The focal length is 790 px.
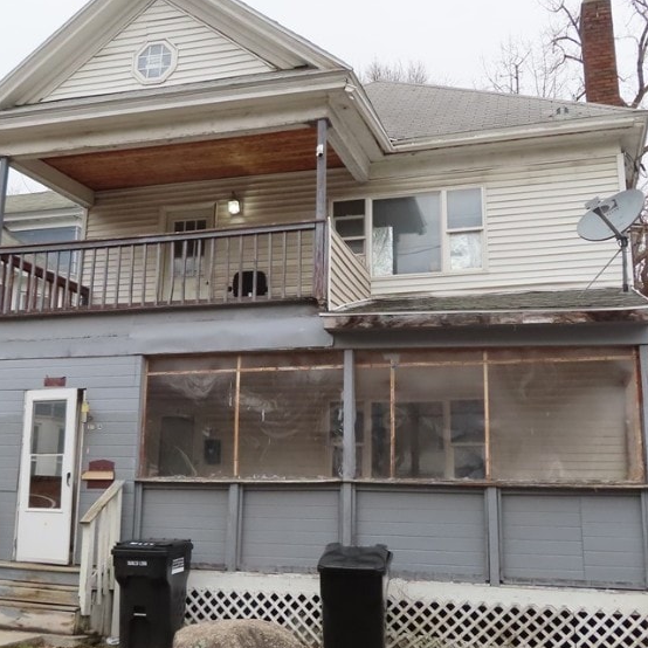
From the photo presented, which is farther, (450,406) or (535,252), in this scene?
(535,252)

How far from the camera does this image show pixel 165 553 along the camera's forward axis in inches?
324

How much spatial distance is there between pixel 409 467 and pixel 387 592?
1.39m

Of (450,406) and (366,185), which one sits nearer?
(450,406)

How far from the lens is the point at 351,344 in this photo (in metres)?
9.28

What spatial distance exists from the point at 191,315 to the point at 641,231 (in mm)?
15229

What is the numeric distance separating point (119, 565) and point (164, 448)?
77.2 inches

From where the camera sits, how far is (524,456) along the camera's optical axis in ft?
29.0

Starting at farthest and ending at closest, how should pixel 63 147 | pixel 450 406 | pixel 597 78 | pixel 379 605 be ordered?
1. pixel 597 78
2. pixel 63 147
3. pixel 450 406
4. pixel 379 605

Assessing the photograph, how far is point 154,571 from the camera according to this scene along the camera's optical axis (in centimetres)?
813

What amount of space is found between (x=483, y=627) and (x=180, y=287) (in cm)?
669

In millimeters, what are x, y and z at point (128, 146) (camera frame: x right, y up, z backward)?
(-2707, 2449, -10696)

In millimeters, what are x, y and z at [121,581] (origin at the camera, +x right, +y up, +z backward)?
(-2148, -2729, -8240)

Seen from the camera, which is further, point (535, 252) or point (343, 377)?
point (535, 252)

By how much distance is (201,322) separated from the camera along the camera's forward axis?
9.84 meters

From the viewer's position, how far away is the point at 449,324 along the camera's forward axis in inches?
349

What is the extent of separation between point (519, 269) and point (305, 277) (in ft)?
10.0

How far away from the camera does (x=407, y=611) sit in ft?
28.0

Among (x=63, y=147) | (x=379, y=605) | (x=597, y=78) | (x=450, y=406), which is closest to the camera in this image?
(x=379, y=605)

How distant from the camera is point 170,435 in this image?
9996 millimetres

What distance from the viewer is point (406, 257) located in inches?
458

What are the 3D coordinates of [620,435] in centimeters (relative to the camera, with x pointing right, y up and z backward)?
(321, -121, -877)

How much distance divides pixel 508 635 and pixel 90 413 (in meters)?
5.56
